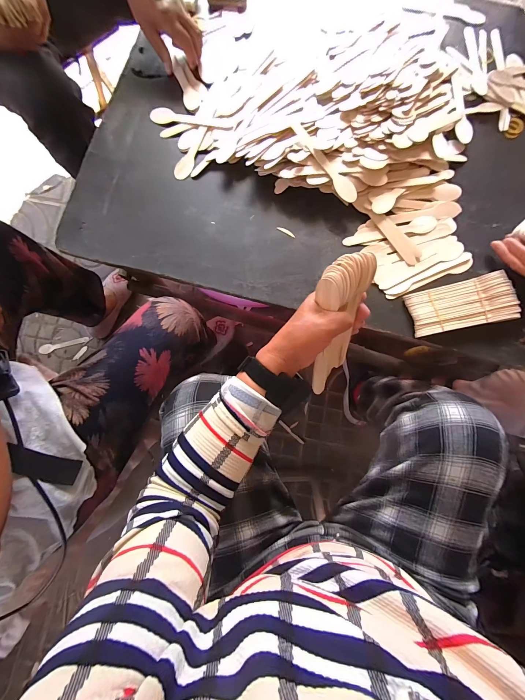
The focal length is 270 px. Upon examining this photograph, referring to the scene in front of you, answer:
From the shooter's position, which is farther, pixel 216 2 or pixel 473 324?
pixel 216 2

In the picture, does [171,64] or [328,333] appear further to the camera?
[171,64]

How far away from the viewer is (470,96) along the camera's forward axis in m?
0.480

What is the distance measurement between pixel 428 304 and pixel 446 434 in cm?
19.3

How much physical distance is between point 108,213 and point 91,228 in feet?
0.127

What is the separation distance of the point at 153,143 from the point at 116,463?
54.8cm

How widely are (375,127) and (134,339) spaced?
0.497 metres

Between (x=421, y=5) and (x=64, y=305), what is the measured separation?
97.3cm

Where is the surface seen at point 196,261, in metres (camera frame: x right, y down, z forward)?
(-0.109, -0.147, 0.453)

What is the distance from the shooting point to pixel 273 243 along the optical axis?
45.6 centimetres

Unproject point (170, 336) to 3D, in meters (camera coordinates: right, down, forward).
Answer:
(-0.140, -0.021, 0.417)

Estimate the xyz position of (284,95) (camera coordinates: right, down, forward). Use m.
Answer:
(0.038, -0.431, 0.464)

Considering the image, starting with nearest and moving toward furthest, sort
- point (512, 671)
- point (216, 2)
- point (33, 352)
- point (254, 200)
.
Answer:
point (512, 671), point (254, 200), point (216, 2), point (33, 352)

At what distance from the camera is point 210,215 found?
464 mm

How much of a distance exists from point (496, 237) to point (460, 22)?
1.394 feet

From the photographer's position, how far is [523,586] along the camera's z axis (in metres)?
0.707

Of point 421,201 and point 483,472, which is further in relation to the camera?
point 421,201

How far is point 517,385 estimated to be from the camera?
1.594ft

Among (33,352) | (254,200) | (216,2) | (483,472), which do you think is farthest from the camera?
(33,352)

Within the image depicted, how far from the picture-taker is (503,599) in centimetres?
72.1

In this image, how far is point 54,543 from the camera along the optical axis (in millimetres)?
391

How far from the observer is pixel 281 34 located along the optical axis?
0.506 meters

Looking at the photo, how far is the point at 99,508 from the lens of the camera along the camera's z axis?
0.516 meters
